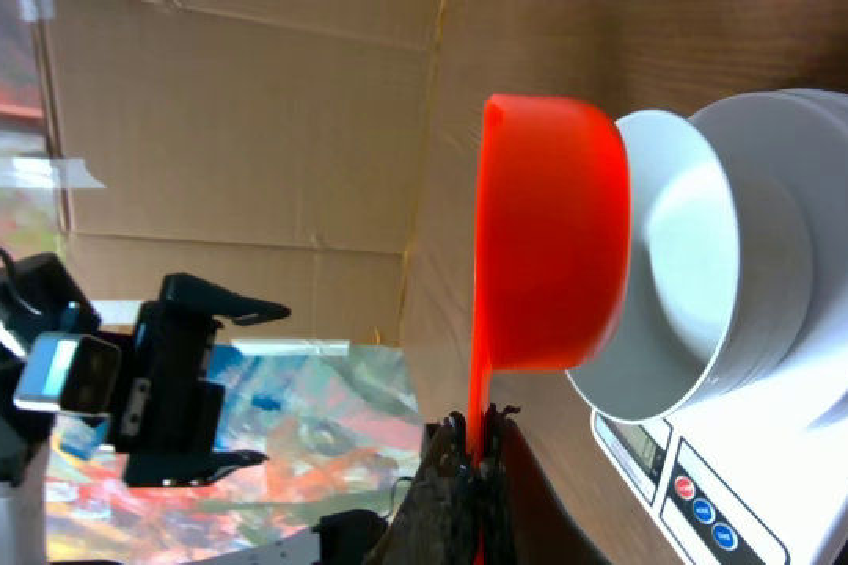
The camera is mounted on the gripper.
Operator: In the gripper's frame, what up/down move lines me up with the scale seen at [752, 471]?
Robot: down by 8.8 centimeters
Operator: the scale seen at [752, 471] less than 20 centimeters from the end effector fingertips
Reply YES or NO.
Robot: YES
